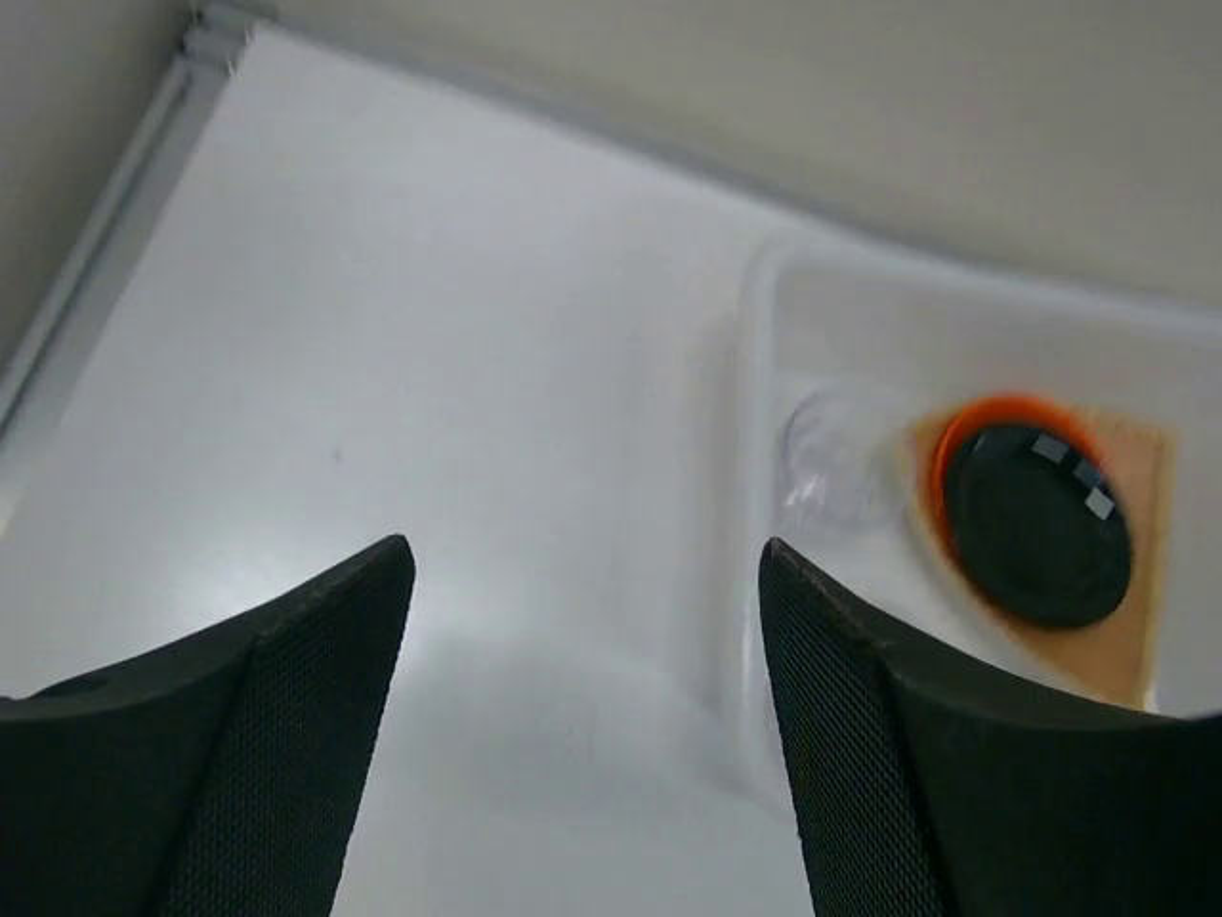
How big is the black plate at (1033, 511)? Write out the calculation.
Actual size ≈ 14.1 cm
Edges: (1014, 426), (1062, 627)
Size in the image = √((1062 − 1014)² + (627 − 426)²) = 207 px
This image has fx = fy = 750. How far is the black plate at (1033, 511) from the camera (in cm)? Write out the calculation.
Distance from the camera = focal length × actual size ÷ size in the image = 750 × 14.1 ÷ 207 = 51.1 cm
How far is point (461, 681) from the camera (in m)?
0.436
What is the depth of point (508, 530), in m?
0.465
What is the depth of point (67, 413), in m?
0.429
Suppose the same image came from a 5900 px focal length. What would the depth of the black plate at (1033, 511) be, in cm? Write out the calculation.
Distance from the camera = focal length × actual size ÷ size in the image = 5900 × 14.1 ÷ 207 = 401.9 cm
